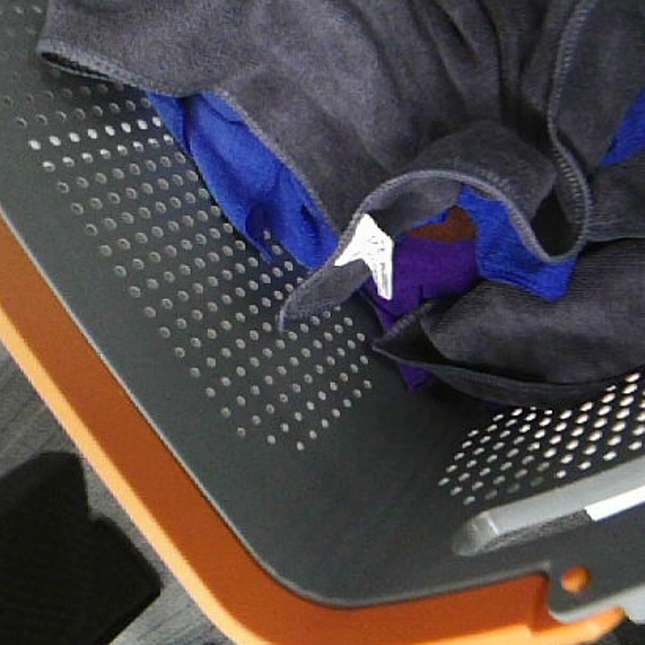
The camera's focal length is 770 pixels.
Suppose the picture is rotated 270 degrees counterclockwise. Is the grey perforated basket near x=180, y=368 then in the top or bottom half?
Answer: top
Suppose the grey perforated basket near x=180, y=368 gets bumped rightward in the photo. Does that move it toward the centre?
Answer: yes
